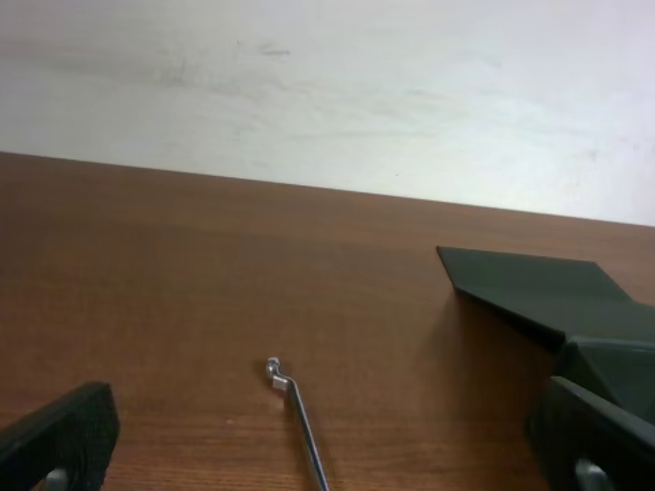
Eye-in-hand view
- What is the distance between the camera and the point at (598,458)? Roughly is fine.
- ~74 millimeters
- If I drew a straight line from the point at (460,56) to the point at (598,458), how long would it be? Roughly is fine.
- ~559 millimeters
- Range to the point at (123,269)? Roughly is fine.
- ~404 millimeters
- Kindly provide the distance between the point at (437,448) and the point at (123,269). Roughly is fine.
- ~304 millimeters
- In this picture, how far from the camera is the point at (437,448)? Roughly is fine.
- ~286 millimeters
